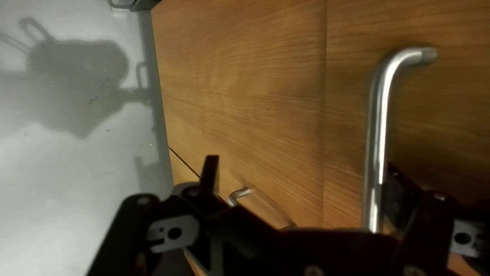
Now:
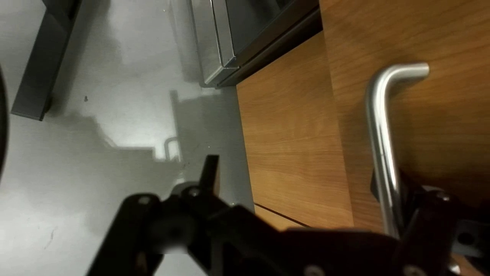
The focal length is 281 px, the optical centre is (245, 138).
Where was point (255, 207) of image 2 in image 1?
[170, 152]
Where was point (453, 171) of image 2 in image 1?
moved
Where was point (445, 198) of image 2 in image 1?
on the gripper
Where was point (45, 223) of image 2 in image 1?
out of view
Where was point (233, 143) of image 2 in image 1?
[151, 78]
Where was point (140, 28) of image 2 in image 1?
out of view
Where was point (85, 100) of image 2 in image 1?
out of view
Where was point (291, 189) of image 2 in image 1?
[194, 145]
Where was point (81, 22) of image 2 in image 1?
out of view
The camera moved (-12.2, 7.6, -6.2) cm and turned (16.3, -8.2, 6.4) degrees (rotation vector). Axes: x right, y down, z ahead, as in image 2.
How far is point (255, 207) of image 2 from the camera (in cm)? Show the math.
Match in image 1: (170, 152)
Lens distortion: small
Corrected for the turn = (170, 152) rotated by (-16.3, 8.2, -6.4) degrees = (215, 240)
Shift in x = 215 - 255 = -40 px
Pixels from centre = 215 - 245 = -30 px
Depth = (focal length * move right - pixels from centre * move ahead) / shift = (281 * (-12.2) - (-30) * (-6.2)) / (-40) = (-3428.2 - 186) / (-40) = -3614.2 / (-40) = 90.4 cm
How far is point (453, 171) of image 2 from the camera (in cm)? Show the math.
Match in image 1: it moved, so can't triangulate
Depth by eye ≈ 13.3 cm
